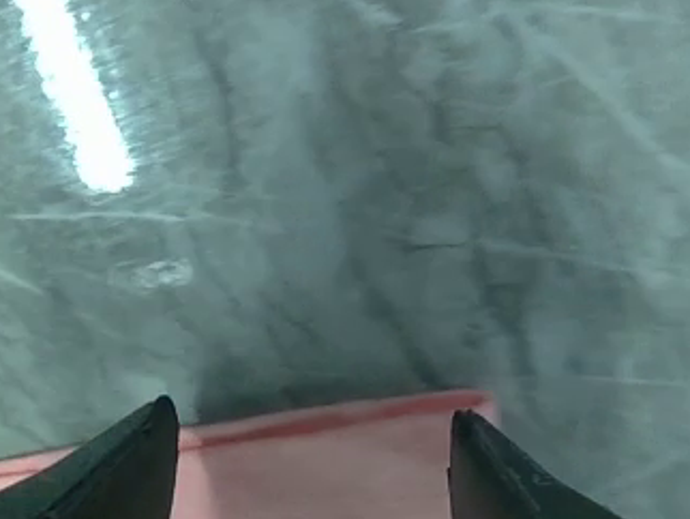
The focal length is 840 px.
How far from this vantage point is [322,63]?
0.472ft

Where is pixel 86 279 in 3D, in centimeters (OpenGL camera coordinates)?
(-4.8, -0.4, -15.6)

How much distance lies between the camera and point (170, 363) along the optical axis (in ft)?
0.526

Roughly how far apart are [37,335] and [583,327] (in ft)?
0.339

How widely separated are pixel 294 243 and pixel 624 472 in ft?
0.259

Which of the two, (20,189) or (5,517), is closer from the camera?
(5,517)

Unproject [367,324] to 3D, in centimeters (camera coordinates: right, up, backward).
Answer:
(0.4, -1.2, -15.6)

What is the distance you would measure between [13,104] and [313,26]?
0.177 feet

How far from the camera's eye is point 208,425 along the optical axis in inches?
6.42

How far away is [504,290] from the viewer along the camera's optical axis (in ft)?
0.502

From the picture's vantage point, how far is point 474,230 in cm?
15.0

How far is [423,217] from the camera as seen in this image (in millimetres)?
150

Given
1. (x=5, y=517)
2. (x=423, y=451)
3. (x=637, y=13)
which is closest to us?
(x=5, y=517)

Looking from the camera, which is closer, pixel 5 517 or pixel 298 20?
pixel 5 517

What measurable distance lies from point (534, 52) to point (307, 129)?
4.0 cm

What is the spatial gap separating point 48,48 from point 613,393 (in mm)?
119

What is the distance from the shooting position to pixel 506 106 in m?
0.145

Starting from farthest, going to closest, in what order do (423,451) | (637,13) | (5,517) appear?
(423,451) > (637,13) > (5,517)

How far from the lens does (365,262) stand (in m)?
0.153

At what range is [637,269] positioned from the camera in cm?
15.1

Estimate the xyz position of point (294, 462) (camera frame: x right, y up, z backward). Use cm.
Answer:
(-1.0, -4.0, -16.4)
